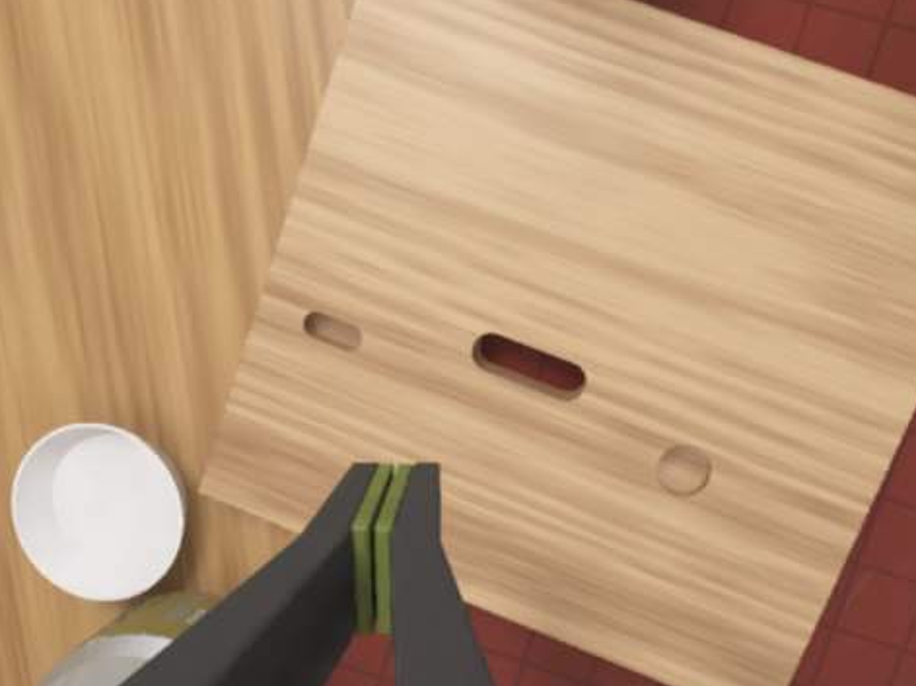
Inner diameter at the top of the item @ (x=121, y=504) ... 5.5 cm
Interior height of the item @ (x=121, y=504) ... 1.0 cm
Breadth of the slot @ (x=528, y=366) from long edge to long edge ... 1.1 cm
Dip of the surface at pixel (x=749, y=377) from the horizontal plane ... 0°
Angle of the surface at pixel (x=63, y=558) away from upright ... 28°
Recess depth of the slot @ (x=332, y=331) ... 0.8 cm
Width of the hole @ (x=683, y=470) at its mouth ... 1.5 cm
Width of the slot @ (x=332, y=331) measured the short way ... 0.8 cm
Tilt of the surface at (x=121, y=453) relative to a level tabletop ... 0°
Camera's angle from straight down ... 13°
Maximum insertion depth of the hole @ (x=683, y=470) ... 0.5 cm
